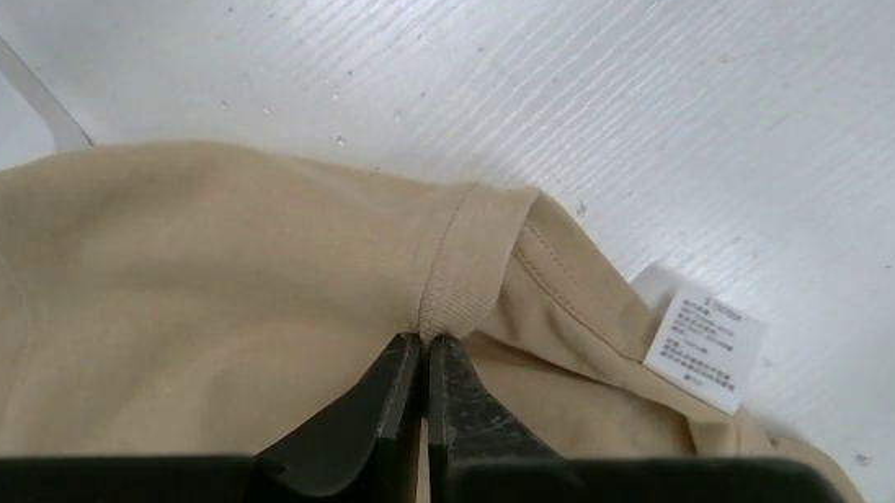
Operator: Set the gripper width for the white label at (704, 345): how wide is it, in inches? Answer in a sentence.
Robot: The breadth of the white label at (704, 345) is about 1.2 inches.
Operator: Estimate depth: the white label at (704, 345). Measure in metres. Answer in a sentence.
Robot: Along the camera's viewing axis, the white label at (704, 345) is 0.199 metres out.
